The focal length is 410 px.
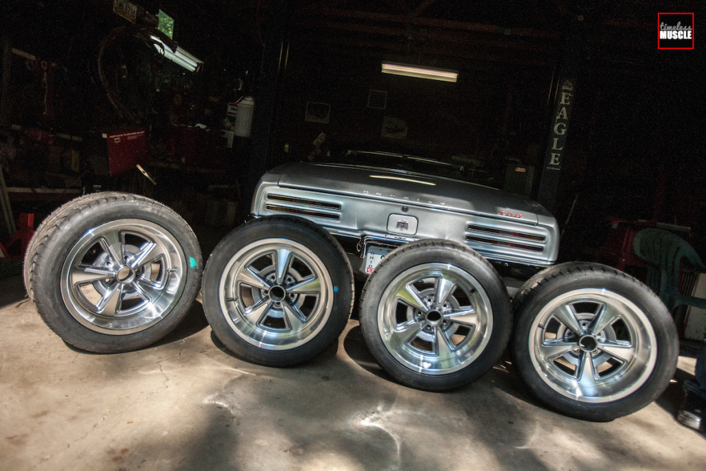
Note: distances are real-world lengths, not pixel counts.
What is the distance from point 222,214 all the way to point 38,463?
259 inches

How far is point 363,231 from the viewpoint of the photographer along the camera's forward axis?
3080mm

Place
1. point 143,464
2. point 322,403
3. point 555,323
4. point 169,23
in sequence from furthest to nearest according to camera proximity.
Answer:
point 169,23
point 555,323
point 322,403
point 143,464

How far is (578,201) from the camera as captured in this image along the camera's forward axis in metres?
8.17

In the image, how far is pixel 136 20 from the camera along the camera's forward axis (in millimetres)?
5656

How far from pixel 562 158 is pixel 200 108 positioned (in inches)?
297

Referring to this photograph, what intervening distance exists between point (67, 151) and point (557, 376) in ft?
20.4

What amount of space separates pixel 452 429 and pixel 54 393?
2100 mm

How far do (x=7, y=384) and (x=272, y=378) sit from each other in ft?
4.45

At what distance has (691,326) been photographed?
4.37 metres

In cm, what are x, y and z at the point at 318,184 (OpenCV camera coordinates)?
(-26, -39, 312)

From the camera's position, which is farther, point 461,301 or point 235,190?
point 235,190

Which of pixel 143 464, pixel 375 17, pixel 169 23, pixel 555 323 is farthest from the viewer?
pixel 169 23

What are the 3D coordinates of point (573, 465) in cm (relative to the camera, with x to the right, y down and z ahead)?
(112, 117, 209)

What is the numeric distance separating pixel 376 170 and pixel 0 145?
4401 mm

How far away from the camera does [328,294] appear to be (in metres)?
2.64

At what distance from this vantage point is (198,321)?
3277 mm

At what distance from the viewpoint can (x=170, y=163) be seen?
7277 millimetres

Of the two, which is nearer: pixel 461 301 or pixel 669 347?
pixel 669 347

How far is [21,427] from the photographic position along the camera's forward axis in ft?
5.98

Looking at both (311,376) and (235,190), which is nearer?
(311,376)

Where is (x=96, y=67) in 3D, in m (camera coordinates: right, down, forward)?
(-3.77, -2.47, 6.03)

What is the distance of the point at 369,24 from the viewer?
6.50 metres
